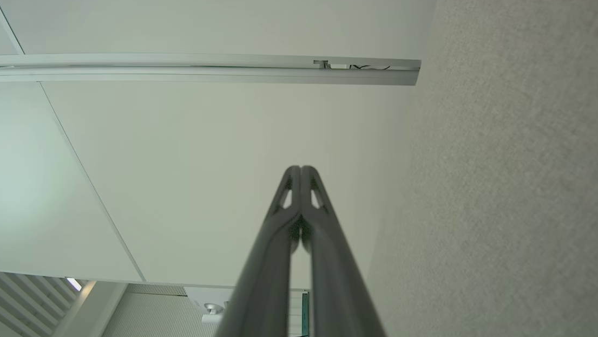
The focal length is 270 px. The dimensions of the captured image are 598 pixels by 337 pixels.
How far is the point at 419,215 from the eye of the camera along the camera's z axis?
32.5 centimetres

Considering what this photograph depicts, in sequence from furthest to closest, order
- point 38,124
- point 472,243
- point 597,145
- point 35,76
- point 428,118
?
point 38,124, point 35,76, point 428,118, point 472,243, point 597,145

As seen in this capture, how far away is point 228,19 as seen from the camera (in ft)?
1.914

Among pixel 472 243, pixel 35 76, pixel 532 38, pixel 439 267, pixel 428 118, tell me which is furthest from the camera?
pixel 35 76

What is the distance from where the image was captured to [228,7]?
0.567 m

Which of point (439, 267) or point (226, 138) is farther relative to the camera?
point (226, 138)

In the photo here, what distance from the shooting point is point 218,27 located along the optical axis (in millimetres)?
595

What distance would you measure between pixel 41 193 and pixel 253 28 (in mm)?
998

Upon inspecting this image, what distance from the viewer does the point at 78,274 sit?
1.211 metres

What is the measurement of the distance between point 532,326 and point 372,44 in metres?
0.588

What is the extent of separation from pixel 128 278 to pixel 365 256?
105.7cm

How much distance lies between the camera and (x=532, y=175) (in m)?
0.160

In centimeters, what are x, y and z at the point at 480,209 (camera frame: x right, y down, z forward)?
(14.5, 3.3, 20.8)

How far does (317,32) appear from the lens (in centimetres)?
59.0

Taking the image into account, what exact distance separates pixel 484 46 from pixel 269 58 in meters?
0.507

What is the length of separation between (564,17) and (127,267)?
4.922ft

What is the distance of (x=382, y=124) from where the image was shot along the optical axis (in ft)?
2.370

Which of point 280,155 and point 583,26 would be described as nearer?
point 583,26

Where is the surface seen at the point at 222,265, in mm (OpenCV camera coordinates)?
(-327, 415, 1153)

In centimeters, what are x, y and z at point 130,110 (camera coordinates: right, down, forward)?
(-47.1, -16.2, 73.4)

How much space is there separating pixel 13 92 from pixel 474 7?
1.102 metres

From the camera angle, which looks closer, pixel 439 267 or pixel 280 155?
pixel 439 267

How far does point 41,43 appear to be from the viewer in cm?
63.3
